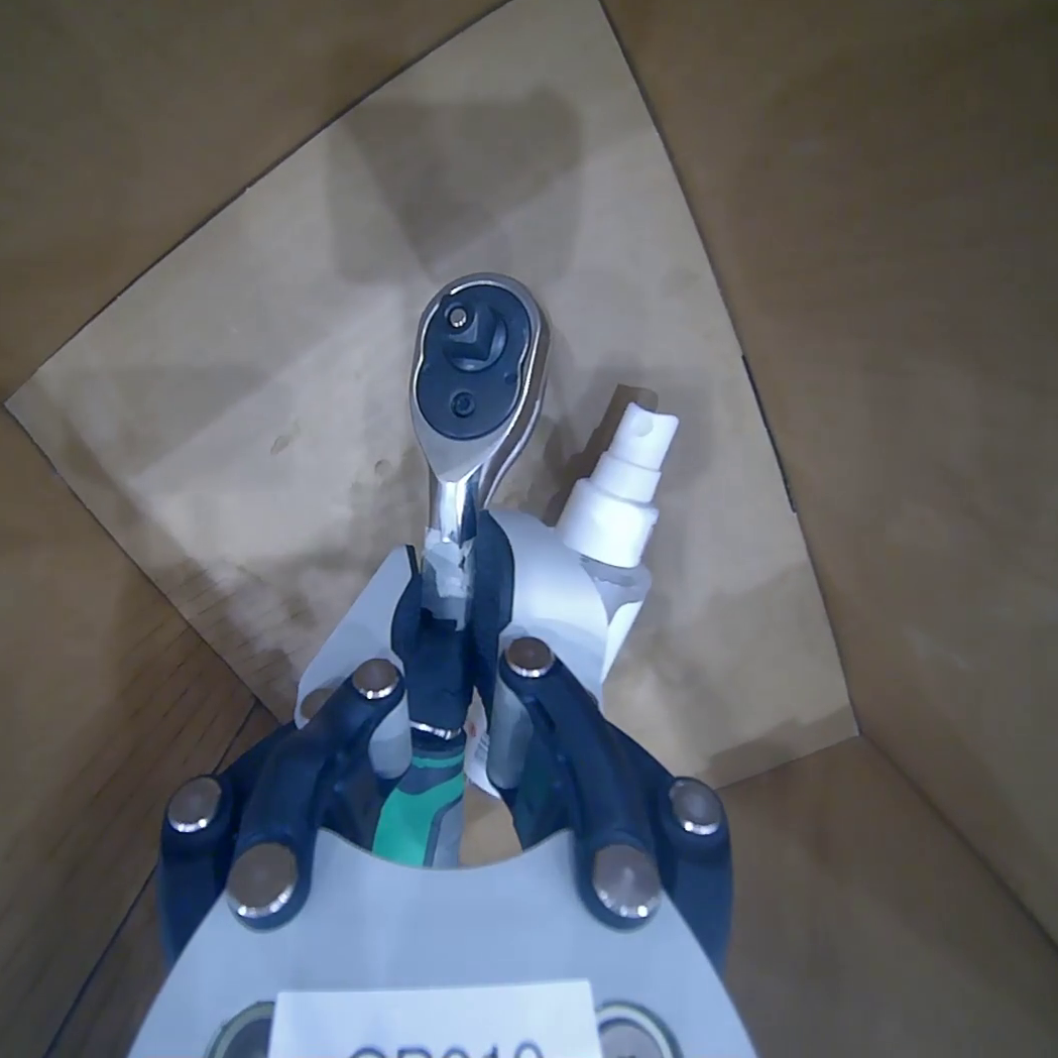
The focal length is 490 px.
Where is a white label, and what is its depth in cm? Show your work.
Pixel: (506, 1019)
Edges: (273, 1019), (595, 1019)
Apparent span = 595 - 273 = 322 px
Real span ≈ 3.2 cm
Depth = focal length × real span / apparent span = 490 × 3.2 / 322 = 4.9 cm
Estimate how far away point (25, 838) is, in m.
0.115
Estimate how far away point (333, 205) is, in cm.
13.3
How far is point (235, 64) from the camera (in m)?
0.084
